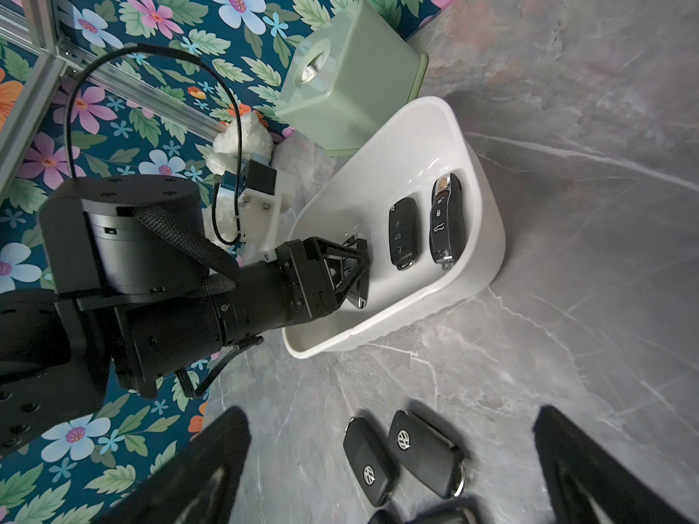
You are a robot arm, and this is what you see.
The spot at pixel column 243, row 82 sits 60.4 cm from the camera.
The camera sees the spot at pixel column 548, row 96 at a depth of 21.4 cm.
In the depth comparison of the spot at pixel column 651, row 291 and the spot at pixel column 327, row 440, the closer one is the spot at pixel column 651, row 291.
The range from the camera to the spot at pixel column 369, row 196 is 33.0 cm.
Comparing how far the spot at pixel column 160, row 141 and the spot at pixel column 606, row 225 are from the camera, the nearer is the spot at pixel column 606, row 225.
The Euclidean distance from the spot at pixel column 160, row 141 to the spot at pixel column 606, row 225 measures 85.3 cm.
